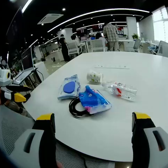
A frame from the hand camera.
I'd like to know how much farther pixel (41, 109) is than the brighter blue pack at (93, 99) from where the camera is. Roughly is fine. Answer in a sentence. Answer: Subtracting the depth of the brighter blue pack at (93, 99) from that of pixel (41, 109) gives 7 cm.
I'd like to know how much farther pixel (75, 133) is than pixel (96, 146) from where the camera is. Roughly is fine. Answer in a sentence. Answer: Subtracting the depth of pixel (96, 146) from that of pixel (75, 133) gives 5 cm.
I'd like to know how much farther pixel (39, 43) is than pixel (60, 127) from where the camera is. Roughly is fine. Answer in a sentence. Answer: Subtracting the depth of pixel (60, 127) from that of pixel (39, 43) gives 451 cm.
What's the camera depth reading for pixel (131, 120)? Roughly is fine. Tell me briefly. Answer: The depth of pixel (131, 120) is 19 cm.
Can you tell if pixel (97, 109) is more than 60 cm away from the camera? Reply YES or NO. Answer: NO
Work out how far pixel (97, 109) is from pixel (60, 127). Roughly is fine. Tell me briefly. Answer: The estimated distance from pixel (60, 127) to pixel (97, 109) is 16 cm.
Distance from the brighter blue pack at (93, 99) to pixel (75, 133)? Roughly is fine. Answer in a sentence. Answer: A straight line from pixel (75, 133) to the brighter blue pack at (93, 99) would be 14 cm long.
